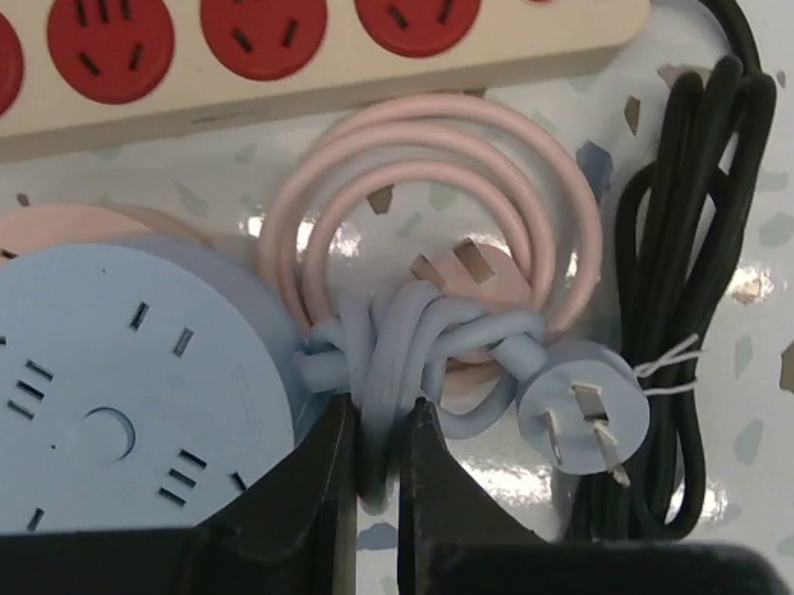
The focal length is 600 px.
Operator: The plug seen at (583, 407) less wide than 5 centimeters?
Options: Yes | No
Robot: Yes
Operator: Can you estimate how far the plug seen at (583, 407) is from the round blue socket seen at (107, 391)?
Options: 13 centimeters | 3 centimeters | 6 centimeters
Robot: 13 centimeters
